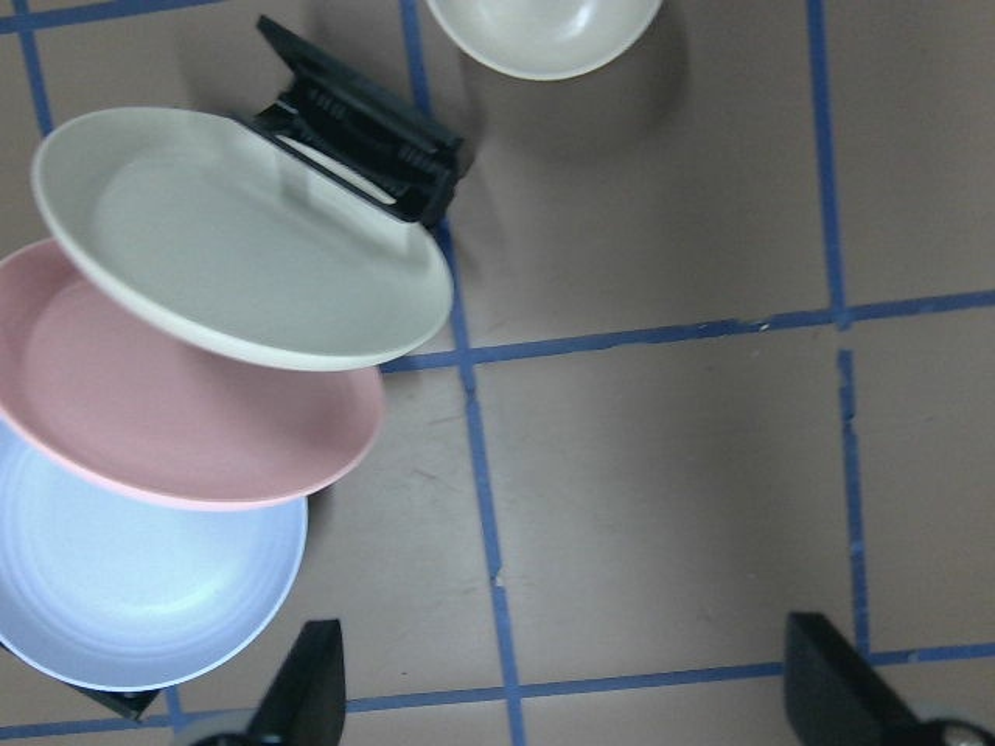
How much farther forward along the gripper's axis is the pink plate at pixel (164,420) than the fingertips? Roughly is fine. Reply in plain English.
The axial distance from the jaws to the pink plate at pixel (164,420) is 20 centimeters.
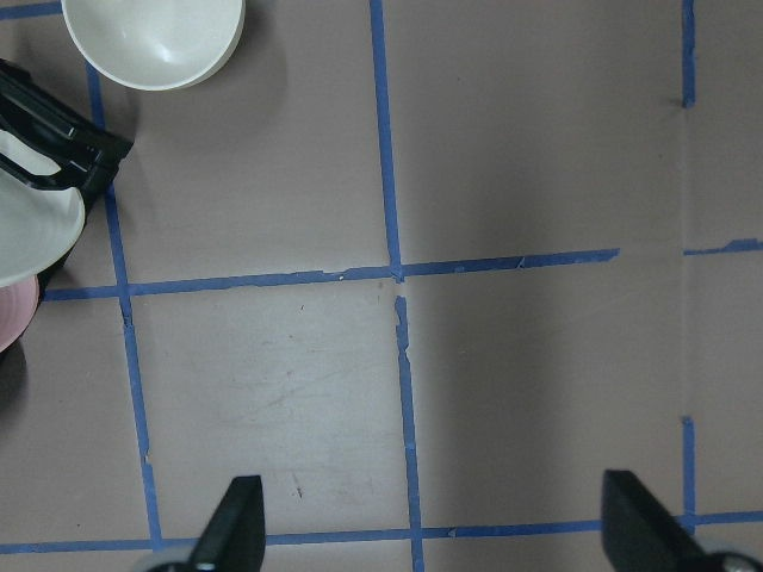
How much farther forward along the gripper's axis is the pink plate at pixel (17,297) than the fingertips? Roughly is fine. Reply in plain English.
The axial distance from the jaws to the pink plate at pixel (17,297) is 28 centimeters.
